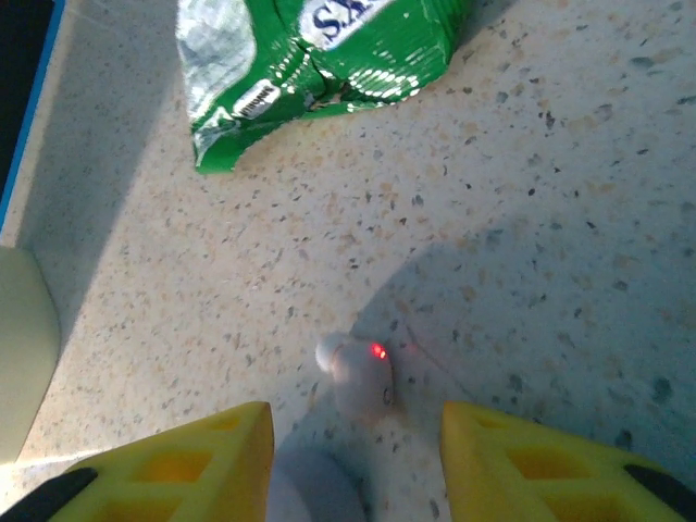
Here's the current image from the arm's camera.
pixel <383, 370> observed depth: 11.0cm
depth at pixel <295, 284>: 14.0cm
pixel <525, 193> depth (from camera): 9.9cm
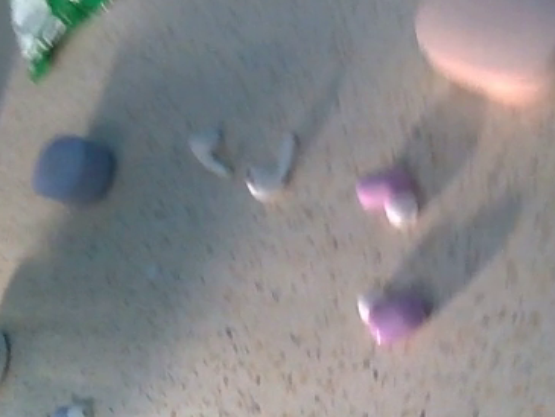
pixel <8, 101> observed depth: 52.0cm
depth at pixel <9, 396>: 39.4cm
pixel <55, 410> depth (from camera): 35.4cm
